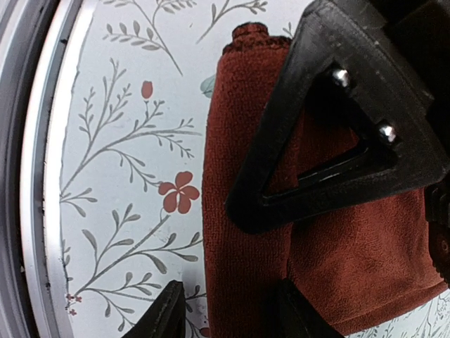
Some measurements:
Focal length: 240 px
Q: For this frame, decide whether the end effector is aligned with the towel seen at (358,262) to within 5 centimetres.
[A] No
[B] Yes
A: A
Q: How much reach is still needed along the approach axis to get level with the towel?
[A] 0.9 centimetres
[B] 1.9 centimetres
A: B
